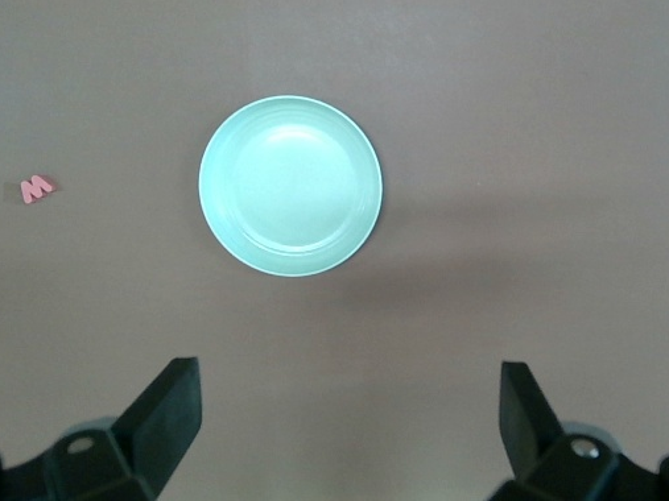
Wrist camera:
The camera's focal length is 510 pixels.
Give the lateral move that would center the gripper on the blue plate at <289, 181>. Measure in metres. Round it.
Left: 0.10 metres
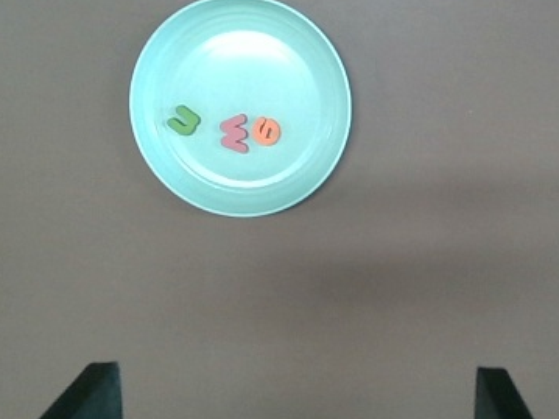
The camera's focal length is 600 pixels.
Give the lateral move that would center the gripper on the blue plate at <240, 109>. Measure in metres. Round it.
Left: 0.08 metres
